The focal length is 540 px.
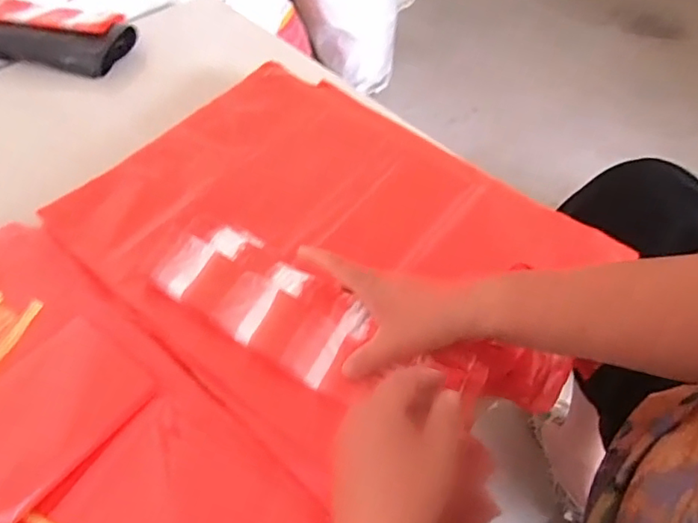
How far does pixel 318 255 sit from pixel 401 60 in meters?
1.400

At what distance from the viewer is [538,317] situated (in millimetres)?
423

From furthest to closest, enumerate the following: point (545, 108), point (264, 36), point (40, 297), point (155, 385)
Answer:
point (545, 108) > point (264, 36) > point (40, 297) > point (155, 385)

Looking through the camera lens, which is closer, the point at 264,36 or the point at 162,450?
the point at 162,450

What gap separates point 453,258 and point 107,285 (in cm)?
34.3

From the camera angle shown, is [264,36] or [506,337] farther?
[264,36]

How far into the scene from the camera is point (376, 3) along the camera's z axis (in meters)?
1.389

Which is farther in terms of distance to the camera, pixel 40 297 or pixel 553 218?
pixel 553 218

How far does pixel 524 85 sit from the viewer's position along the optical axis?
70.05 inches

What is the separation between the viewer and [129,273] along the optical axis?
51.5 cm

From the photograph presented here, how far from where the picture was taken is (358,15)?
4.554 ft

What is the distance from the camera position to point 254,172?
1.935ft

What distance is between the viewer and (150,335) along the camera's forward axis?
1.575 feet

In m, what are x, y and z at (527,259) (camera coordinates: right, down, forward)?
(0.184, -0.001, 0.562)

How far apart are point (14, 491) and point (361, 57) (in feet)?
4.309

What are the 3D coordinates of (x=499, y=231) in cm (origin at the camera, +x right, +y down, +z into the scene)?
(16.1, -3.1, 58.6)

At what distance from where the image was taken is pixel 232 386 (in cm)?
45.9

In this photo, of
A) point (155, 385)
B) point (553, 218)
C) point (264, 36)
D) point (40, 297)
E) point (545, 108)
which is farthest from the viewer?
point (545, 108)

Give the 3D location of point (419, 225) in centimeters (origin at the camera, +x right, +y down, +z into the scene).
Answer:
(7.6, -3.8, 58.7)

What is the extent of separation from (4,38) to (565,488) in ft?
3.410

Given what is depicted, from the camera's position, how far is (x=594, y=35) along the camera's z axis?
1879 millimetres

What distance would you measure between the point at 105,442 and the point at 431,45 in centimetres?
164.1

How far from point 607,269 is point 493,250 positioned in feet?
0.522
